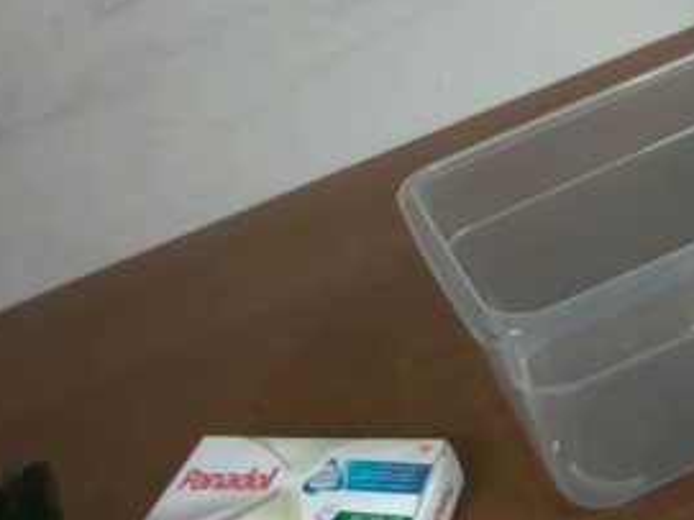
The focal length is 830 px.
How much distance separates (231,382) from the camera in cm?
46.3

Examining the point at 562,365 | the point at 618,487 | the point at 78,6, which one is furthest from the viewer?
the point at 78,6

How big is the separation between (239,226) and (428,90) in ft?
0.57

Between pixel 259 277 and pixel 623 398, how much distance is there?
318 mm

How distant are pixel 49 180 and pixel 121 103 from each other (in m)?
0.08

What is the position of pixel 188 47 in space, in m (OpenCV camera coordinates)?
(-0.108, -0.148, 0.593)

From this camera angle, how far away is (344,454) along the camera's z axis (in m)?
0.33

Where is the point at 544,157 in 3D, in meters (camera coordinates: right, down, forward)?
(0.088, -0.045, 0.359)

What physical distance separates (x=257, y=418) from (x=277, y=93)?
27.5cm

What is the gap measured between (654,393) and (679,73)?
158mm

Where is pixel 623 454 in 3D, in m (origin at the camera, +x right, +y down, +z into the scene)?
(0.096, 0.068, 0.283)

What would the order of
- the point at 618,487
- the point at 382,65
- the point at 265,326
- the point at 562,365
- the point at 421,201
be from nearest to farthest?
the point at 562,365
the point at 618,487
the point at 421,201
the point at 265,326
the point at 382,65

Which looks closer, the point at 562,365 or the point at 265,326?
the point at 562,365

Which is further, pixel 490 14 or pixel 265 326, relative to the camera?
pixel 490 14

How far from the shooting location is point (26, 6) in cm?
56.8

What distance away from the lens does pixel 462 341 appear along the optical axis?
1.345 ft

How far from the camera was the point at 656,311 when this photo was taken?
0.824ft

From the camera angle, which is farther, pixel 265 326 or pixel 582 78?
pixel 582 78

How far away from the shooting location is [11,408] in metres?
0.53

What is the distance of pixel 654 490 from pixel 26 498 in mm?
251

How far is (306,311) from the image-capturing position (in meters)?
0.49

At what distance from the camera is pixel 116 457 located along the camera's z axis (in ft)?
1.47

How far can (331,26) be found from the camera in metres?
0.60
